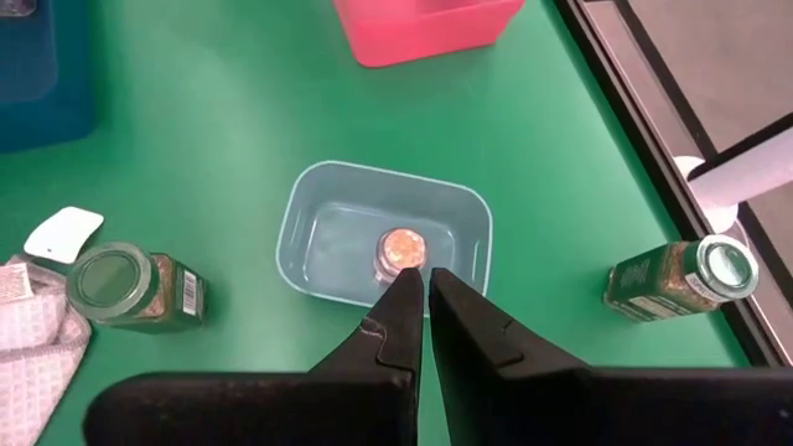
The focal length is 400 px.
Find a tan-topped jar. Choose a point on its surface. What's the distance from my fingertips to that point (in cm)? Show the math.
Where the fingertips would meet: at (432, 290), depth ≈ 10.9 cm
Tan-topped jar: at (403, 248), depth ≈ 29.7 cm
Forward = object depth - fingertip depth = 29.7 - 10.9 = 18.8 cm
Right of the fingertips ≈ -0.3 cm
Down from the fingertips ≈ 0.1 cm
Straight-line distance = √(forward² + right² + down²) = √(18.8² + (-0.3)² + 0.1²) = 18.8 cm
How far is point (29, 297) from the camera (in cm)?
29.1
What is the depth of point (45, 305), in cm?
29.5
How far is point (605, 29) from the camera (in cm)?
169.4
